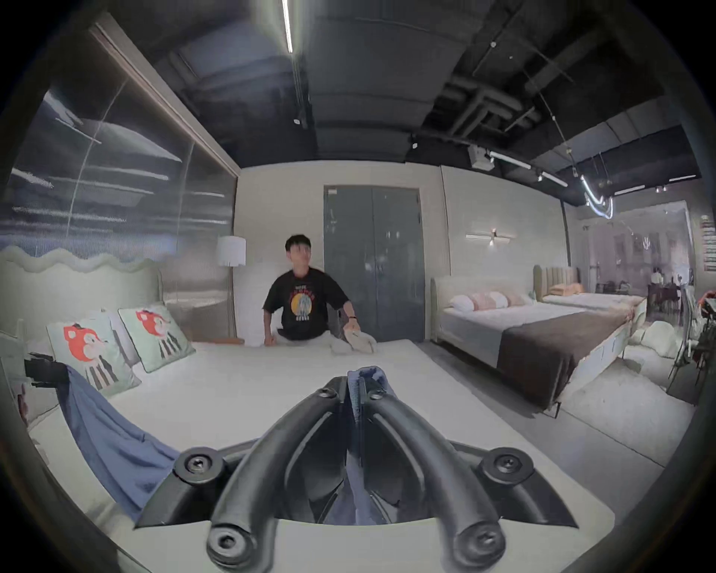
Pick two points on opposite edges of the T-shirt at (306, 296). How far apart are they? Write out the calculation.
Physical span ≈ 58.1 cm
Edges: (280, 334), (323, 272)
Span in the image = √((323 − 280)² + (334 − 272)²) = 75 px
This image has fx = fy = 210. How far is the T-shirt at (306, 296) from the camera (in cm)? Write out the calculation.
Distance = focal length × physical span ÷ span in the image = 210 × 58.1 ÷ 75 = 162.7 cm
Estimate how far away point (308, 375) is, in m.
0.899
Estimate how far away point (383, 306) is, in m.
2.997
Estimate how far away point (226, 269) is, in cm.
257.4
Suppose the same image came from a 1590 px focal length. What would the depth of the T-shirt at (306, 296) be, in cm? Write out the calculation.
Distance = focal length × physical span ÷ span in the image = 1590 × 58.1 ÷ 75 = 1231.7 cm
